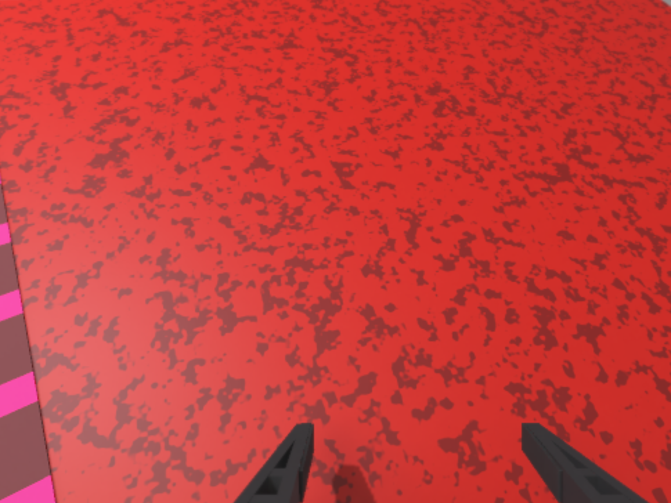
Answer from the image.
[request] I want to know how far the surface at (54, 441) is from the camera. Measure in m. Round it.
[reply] 0.16
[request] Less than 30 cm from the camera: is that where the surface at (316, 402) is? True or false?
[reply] true
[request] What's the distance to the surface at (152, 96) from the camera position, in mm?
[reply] 266
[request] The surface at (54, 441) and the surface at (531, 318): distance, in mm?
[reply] 186
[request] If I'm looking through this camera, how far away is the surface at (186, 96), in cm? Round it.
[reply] 27
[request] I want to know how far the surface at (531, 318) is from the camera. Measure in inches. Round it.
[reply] 8
